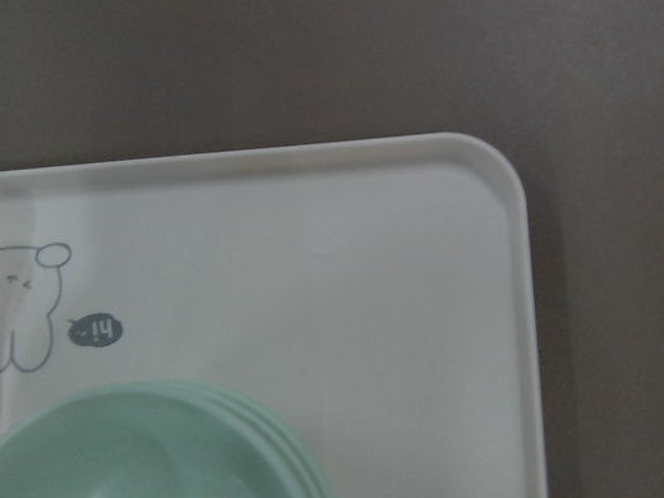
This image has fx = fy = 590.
**Question:** Give me the depth of the spot at pixel 220,28.
**Answer:** approx. 0.296 m

**Question:** Quick one: the spot at pixel 104,146 or the spot at pixel 490,390, which is farther out from the camera?
**Answer:** the spot at pixel 104,146

**Question:** What's the distance from my viewpoint to the spot at pixel 19,116?
**Answer:** approx. 0.311 m

**Question:** I'd like the distance from the camera to the spot at pixel 654,373.
**Answer:** approx. 0.245 m

**Question:** the depth at the spot at pixel 526,68?
**Answer:** approx. 0.267 m

**Question:** Kindly provide the distance between the spot at pixel 490,390 and the spot at pixel 654,373.
**Answer:** approx. 0.067 m

